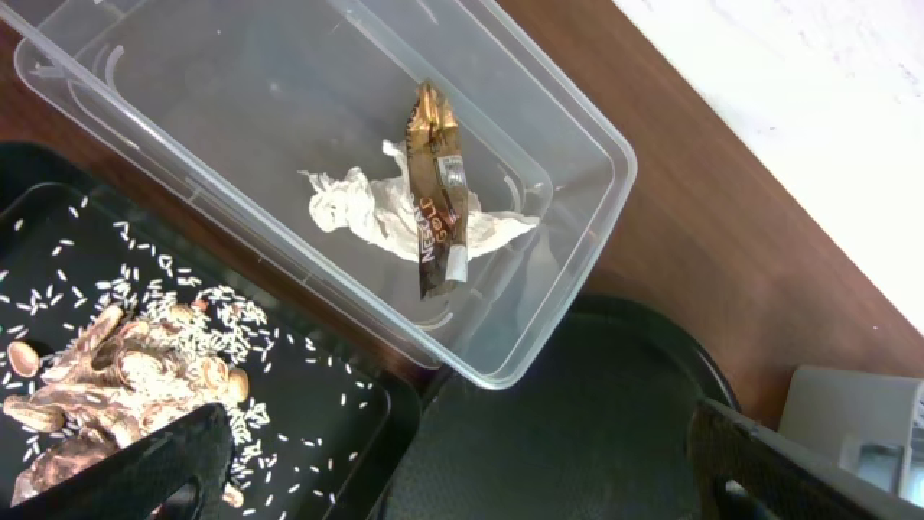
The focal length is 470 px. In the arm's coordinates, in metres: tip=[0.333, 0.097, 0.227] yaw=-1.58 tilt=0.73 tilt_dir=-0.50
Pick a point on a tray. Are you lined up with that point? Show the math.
Tray: at (367, 426)
Spot straight below the gripper: (322, 367)
Gap right in the image ~ 0.031 m
Gap up in the image ~ -0.040 m
Image right, in the arm's axes = (cos(yaw), sin(yaw)) = (cos(-1.58), sin(-1.58)) = (-0.009, -1.000)
Image up, in the arm's axes = (-sin(yaw), cos(yaw)) = (1.000, -0.009)
Move = gap right * image right + gap up * image up = 0.031 * (-0.009, -1.000) + (-0.040) * (1.000, -0.009) = (-0.040, -0.031) m
Goal = tip + move = (0.333, 0.097) + (-0.040, -0.031) = (0.293, 0.066) m
Distance to move = sqrt((-0.040)**2 + (-0.031)**2) = 0.051 m
Lined up (within 0.02 m)? 0.051 >= 0.02, so no
